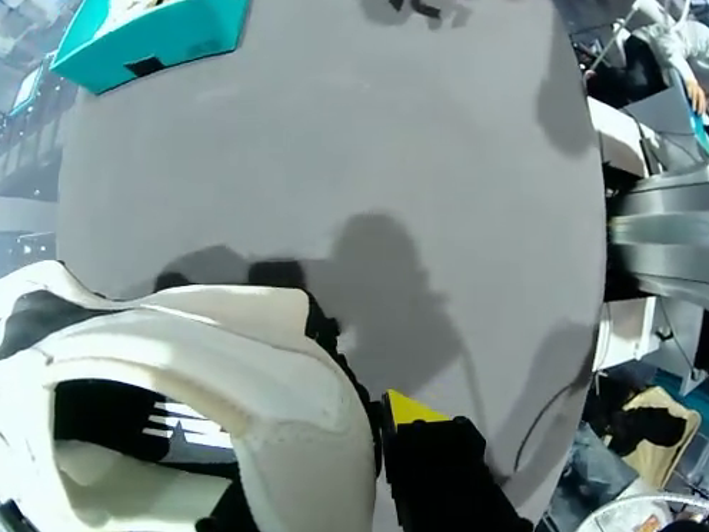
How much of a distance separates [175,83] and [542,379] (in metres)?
0.75

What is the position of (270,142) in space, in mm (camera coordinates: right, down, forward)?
(-110, -160, 360)

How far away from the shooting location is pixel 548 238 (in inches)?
15.19

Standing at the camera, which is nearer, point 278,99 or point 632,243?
point 278,99

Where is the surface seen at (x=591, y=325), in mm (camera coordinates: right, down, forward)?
(407, 98, 398)

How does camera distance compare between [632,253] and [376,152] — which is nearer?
[376,152]

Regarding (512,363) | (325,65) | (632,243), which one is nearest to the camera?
(325,65)

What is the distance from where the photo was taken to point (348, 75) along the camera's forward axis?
35.8cm

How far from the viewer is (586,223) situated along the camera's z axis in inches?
15.28

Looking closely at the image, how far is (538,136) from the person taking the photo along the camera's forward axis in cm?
37.6

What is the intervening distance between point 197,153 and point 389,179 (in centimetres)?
26.2

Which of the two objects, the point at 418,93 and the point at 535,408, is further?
the point at 535,408

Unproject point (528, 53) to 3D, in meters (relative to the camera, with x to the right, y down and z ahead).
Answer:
(0.291, -0.378, 0.365)

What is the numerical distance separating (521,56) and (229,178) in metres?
0.50

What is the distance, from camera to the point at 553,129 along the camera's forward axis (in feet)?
1.23

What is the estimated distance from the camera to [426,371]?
38.8 centimetres

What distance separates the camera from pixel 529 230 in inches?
15.09

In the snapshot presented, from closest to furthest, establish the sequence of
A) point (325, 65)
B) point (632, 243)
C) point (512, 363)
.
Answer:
point (325, 65) < point (512, 363) < point (632, 243)

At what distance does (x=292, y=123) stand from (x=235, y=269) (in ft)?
0.66

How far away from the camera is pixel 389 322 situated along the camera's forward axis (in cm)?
38.1

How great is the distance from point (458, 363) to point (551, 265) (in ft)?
0.68

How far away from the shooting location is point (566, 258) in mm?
389

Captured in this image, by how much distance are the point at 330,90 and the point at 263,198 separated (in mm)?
170
